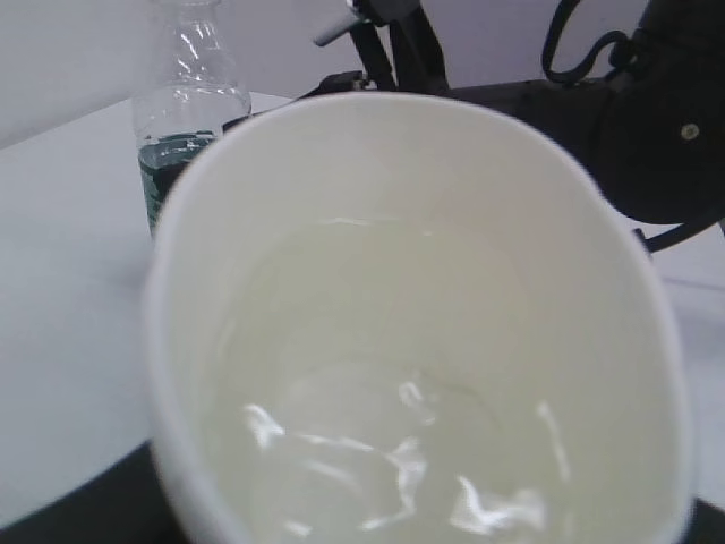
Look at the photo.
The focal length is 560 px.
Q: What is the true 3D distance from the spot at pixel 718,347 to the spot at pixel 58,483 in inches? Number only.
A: 14
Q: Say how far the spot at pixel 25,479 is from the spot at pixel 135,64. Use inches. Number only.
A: 21
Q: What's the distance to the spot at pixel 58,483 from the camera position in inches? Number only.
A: 9
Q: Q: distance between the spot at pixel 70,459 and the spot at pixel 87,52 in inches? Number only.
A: 19
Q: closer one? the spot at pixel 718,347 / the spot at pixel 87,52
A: spot at pixel 718,347
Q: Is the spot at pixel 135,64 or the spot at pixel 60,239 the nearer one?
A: spot at pixel 60,239
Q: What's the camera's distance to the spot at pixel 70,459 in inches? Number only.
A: 9
